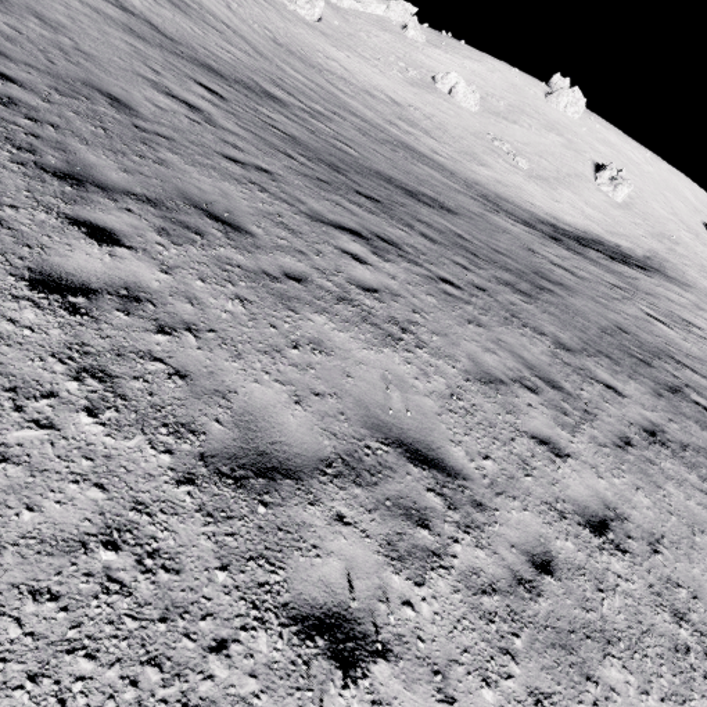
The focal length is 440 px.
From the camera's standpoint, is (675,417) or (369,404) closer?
(369,404)

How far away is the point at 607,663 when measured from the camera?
12.2 ft

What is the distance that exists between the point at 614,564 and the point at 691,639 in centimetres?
84

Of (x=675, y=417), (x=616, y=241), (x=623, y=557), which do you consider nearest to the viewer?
(x=623, y=557)

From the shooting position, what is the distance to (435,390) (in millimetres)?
5412

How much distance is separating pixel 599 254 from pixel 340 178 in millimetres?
26682

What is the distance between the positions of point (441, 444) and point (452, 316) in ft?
11.2

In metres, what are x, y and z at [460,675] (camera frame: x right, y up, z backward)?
(0.68, -2.04, -2.95)

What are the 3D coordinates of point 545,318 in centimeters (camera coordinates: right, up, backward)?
(449, 86, -1059)

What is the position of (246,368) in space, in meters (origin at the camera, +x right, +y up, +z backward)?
(-0.97, -0.12, -3.95)

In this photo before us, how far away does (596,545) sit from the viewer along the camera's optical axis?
4.81m

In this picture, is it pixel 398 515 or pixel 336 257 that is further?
pixel 336 257

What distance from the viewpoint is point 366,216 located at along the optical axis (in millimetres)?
9951

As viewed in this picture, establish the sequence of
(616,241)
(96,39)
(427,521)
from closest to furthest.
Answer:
(427,521), (96,39), (616,241)

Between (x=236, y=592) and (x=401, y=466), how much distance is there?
1.91m

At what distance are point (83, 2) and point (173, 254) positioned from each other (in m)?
13.7

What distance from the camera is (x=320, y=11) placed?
50663 mm

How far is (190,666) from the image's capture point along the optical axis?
2.21 meters

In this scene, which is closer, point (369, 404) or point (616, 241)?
point (369, 404)

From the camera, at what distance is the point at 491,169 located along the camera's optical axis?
1806 inches

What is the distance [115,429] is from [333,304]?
11.0 ft

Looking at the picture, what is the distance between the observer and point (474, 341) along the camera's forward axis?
7.21 metres

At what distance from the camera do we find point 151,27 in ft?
49.0
